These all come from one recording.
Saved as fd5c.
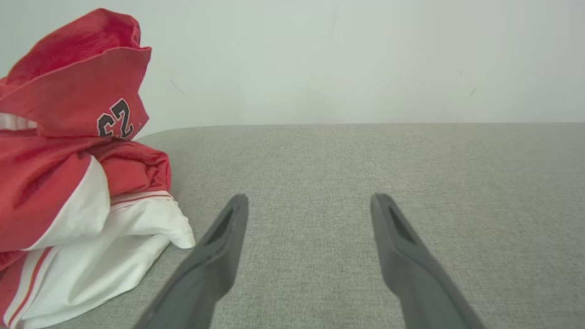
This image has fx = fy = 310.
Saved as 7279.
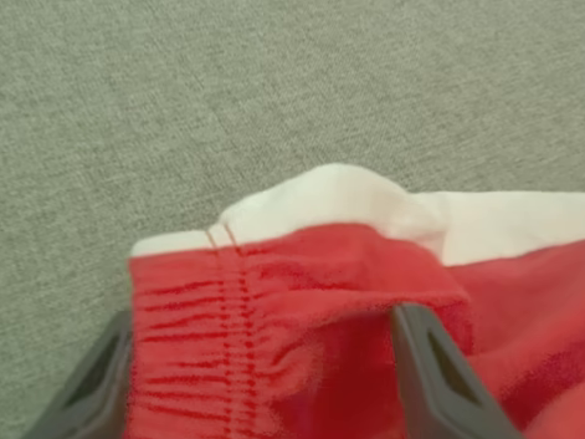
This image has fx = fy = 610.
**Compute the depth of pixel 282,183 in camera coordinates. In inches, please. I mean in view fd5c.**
12.3

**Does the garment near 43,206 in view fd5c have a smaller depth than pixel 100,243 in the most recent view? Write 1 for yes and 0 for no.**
0

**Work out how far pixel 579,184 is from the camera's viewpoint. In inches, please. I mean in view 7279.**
7.6

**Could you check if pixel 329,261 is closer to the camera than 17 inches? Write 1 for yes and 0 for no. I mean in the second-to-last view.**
1

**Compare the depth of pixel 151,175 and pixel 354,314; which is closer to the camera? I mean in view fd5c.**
pixel 354,314

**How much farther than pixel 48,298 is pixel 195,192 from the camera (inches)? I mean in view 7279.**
1.1

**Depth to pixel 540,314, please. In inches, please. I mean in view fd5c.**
6.9

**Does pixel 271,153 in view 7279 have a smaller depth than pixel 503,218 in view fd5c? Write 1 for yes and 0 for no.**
1

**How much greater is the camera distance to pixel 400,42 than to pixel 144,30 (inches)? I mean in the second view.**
1.2

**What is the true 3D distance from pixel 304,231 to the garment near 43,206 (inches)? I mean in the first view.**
6.9

